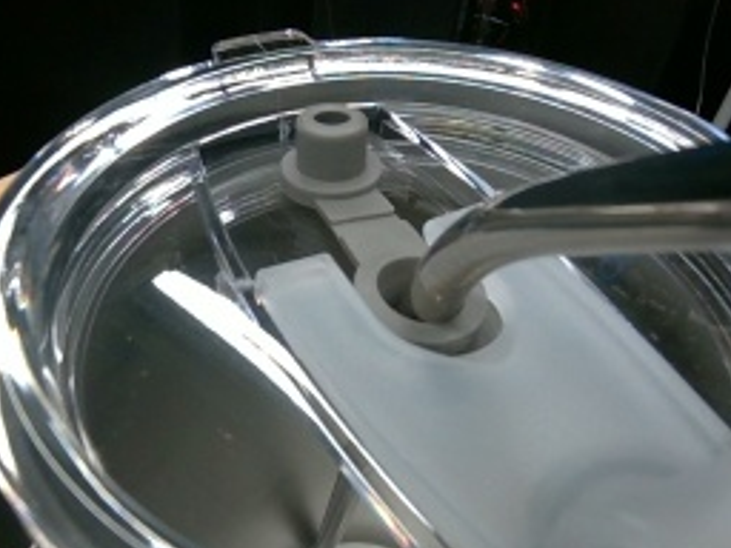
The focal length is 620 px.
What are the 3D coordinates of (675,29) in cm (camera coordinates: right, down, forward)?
(74.6, -59.0, 152.4)

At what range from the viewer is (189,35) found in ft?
5.30

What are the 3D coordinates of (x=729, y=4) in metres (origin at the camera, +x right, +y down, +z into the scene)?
(0.863, -0.642, 1.504)

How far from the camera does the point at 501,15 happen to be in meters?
1.80

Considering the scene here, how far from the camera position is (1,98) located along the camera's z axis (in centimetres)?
120.8

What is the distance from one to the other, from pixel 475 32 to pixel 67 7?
1.14 m

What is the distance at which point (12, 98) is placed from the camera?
4.030 ft

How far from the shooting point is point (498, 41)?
6.073ft

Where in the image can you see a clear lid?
(84, 232)

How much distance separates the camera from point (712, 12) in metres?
1.52

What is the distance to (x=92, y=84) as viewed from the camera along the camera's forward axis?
4.539 feet

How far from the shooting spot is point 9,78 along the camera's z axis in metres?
1.21

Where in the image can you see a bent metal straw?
(643, 226)
